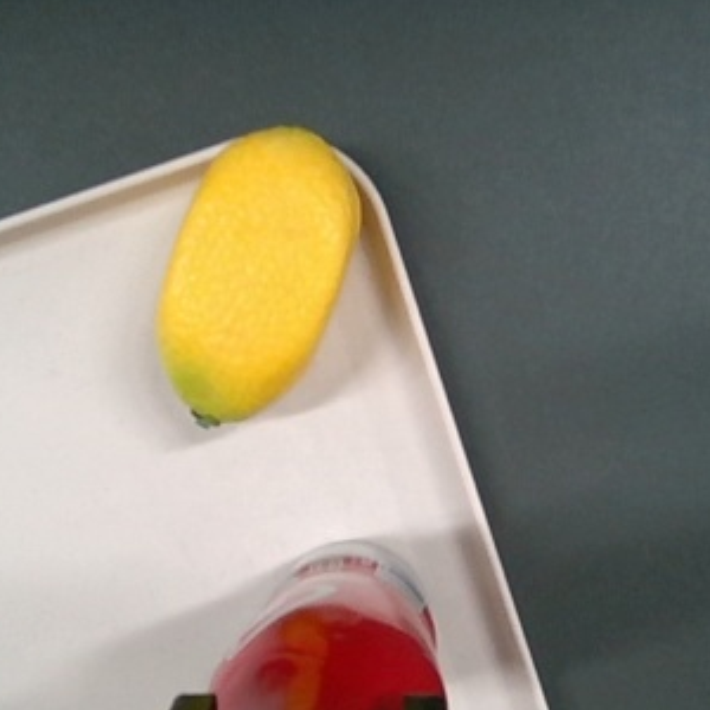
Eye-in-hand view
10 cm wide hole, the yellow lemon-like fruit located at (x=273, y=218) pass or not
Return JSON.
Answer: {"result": true}
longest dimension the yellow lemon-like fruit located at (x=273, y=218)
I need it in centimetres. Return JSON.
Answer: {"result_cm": 8.7}
